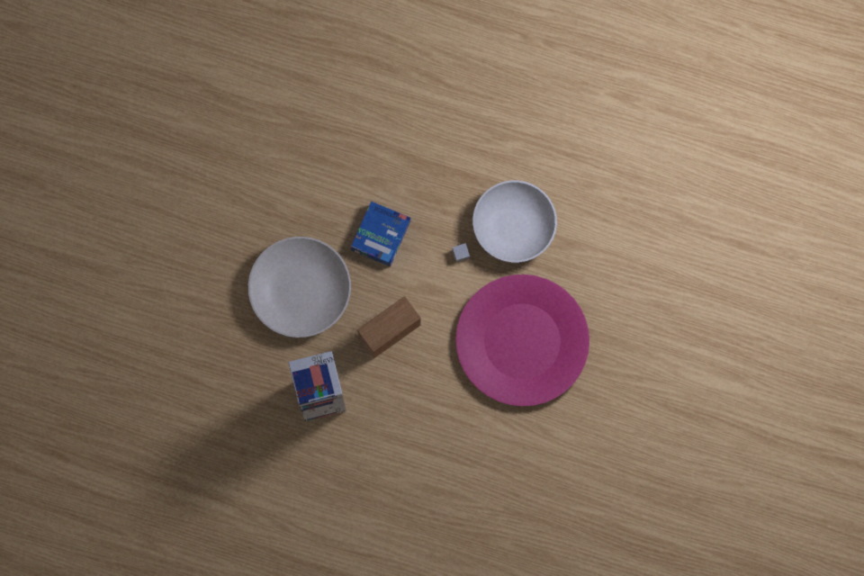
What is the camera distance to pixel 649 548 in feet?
10.04

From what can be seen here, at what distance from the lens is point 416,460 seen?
10.117 feet

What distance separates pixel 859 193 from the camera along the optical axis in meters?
3.18

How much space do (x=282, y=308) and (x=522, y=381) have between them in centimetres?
41.1

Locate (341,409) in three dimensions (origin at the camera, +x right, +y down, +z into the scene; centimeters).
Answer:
(-14.5, 19.4, 306.0)

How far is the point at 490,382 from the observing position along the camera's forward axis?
3.10 meters

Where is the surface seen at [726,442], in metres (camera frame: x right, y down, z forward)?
(0.479, 0.251, 3.096)

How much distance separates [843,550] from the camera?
10.052 ft

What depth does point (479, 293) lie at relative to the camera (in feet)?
10.24

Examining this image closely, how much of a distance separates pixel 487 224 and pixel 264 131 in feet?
1.33

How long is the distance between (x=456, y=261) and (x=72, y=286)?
63.3 cm

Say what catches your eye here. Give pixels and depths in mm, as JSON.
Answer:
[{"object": "plate", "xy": [522, 339], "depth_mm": 3121}, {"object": "box", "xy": [317, 386], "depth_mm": 2910}]

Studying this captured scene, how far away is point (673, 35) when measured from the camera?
3.23m

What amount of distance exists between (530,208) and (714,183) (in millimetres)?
311

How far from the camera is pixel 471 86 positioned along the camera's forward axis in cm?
321.0
